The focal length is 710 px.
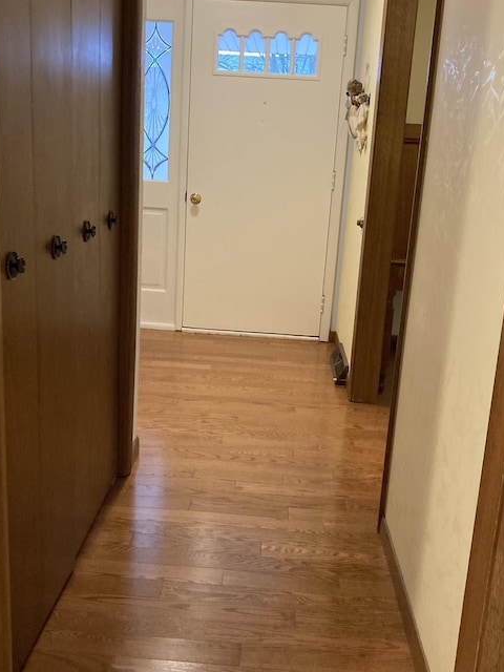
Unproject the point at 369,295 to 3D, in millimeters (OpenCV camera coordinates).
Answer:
(550, -190, 3354)

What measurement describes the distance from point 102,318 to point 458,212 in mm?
1060

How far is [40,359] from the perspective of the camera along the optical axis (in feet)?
5.07

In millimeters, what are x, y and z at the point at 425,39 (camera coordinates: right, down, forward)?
(845, -1443, 3462)

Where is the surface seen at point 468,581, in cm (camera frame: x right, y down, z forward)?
(38, 44, 127)

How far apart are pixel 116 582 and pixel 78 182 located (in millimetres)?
1069

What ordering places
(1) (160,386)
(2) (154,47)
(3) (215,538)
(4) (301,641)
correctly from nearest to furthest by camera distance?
(4) (301,641) < (3) (215,538) < (1) (160,386) < (2) (154,47)

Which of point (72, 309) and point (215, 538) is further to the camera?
point (215, 538)

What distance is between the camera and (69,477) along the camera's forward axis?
1845mm

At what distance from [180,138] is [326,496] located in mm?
2465

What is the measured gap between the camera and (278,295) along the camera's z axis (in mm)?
4358

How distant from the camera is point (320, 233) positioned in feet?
13.9

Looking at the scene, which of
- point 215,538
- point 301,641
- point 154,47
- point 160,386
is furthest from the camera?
point 154,47

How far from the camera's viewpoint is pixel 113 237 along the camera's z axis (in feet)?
7.18

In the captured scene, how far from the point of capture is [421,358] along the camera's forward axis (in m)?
1.88

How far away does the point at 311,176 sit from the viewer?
416 centimetres

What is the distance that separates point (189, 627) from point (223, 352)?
2323mm

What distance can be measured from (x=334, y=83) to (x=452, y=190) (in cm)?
257

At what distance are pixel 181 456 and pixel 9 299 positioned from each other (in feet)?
4.84

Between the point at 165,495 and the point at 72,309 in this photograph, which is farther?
the point at 165,495

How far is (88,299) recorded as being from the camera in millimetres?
1928

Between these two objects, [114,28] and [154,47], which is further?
[154,47]

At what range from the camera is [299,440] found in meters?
2.93
